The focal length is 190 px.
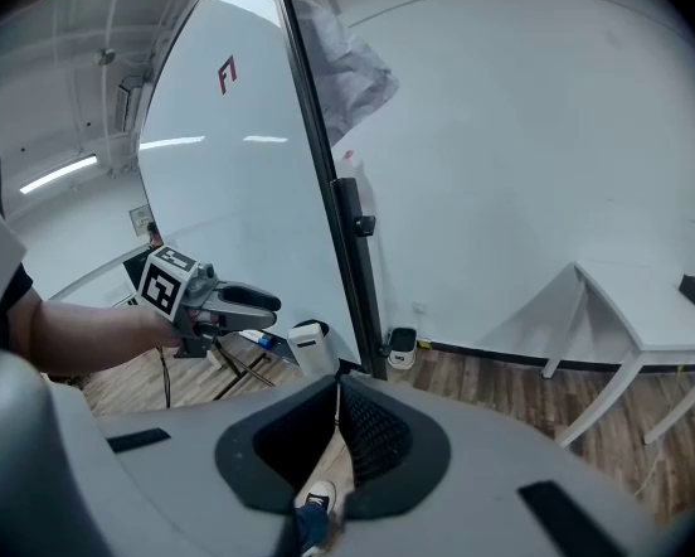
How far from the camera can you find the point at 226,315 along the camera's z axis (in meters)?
0.22

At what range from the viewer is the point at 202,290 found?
8.64 inches

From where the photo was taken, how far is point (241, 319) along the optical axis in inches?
8.97

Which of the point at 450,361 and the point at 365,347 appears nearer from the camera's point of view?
the point at 365,347

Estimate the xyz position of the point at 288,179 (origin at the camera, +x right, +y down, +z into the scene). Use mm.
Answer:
(-78, -135, 236)

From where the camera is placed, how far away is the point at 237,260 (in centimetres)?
40.5

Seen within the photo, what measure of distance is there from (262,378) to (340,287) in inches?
36.10

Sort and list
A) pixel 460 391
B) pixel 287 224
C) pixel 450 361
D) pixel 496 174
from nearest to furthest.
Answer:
pixel 287 224 < pixel 496 174 < pixel 460 391 < pixel 450 361

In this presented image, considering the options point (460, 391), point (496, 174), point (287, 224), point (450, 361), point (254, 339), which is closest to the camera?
point (287, 224)

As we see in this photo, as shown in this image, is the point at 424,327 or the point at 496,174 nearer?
the point at 496,174

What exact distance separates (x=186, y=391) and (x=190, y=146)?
2055 millimetres

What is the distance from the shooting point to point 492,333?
41.66 inches

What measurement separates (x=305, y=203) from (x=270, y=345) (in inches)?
14.98

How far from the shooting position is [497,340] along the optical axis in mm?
1058

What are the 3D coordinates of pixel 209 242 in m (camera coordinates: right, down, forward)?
(-0.380, -0.103, 0.450)

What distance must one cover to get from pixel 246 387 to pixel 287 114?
5.598ft

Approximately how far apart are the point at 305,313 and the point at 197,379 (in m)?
1.98

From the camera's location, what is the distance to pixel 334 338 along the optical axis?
0.34 m

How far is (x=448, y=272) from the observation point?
3.465ft

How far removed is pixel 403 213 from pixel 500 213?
0.51 metres

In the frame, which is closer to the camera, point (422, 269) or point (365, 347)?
point (365, 347)

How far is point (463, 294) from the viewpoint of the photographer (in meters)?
1.06

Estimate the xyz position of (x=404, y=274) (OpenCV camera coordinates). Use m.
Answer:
(0.369, -0.029, 1.205)
